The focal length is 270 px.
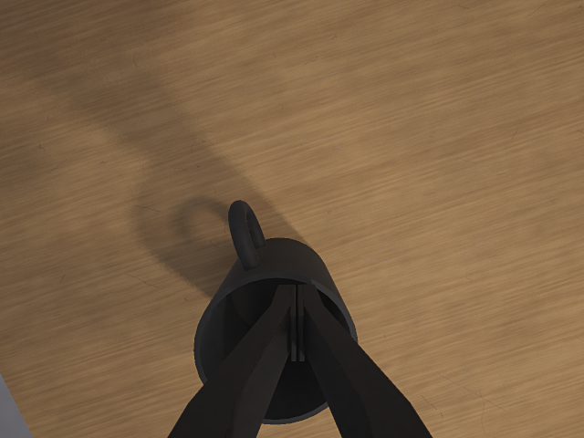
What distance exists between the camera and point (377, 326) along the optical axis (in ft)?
0.76

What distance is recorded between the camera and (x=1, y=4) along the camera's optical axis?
191 mm

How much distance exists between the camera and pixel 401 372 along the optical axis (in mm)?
237

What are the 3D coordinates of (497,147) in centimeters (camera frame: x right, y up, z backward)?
(16.1, 5.6, -21.4)

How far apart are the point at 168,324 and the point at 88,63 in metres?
0.21

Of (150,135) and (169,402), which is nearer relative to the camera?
(150,135)

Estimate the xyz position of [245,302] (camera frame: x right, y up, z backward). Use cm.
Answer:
(-3.8, -6.7, -22.0)

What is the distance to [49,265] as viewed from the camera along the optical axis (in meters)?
0.22

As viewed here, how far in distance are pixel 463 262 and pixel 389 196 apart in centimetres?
8.4

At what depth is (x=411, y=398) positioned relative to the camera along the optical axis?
0.787 feet

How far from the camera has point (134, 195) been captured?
211 millimetres

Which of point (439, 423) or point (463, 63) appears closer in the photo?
point (463, 63)

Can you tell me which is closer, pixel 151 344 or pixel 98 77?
pixel 98 77

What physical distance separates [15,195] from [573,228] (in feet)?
1.46

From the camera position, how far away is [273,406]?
0.15m

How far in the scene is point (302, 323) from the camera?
0.11 metres

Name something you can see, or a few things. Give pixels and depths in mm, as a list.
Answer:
- mug (255, 299): 220 mm

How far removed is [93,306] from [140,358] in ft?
0.19
